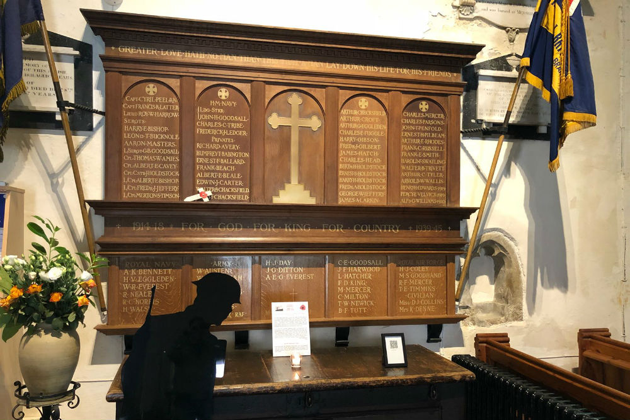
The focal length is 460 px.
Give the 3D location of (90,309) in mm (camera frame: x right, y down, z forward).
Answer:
(-1413, 626, 2902)

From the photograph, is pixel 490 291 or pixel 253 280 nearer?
pixel 253 280

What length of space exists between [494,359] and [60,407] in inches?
113

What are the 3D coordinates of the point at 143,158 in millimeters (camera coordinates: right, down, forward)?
(-1063, -317, 2867)

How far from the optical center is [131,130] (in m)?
2.86

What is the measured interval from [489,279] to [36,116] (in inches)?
131

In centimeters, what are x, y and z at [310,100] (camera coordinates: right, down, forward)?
(-3, -73, 308)

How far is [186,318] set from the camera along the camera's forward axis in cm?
193

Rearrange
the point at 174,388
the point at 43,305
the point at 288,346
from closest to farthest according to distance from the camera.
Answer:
the point at 174,388 < the point at 43,305 < the point at 288,346

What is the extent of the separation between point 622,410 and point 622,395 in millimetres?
71

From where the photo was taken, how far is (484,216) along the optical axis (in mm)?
3439

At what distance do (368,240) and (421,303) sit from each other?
0.59 metres

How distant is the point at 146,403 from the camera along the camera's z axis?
67.2 inches

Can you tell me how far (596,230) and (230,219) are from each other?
2839mm

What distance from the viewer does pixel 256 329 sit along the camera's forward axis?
2.95 m

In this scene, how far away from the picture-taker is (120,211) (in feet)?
9.21

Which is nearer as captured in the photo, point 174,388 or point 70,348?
point 174,388

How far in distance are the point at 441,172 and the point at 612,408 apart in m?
1.67

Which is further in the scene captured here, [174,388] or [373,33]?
[373,33]

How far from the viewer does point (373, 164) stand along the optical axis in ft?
10.3

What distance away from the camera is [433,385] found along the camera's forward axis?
2.68 metres

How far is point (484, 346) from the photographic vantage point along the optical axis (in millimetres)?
3295

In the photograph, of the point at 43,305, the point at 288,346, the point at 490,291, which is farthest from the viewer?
the point at 490,291
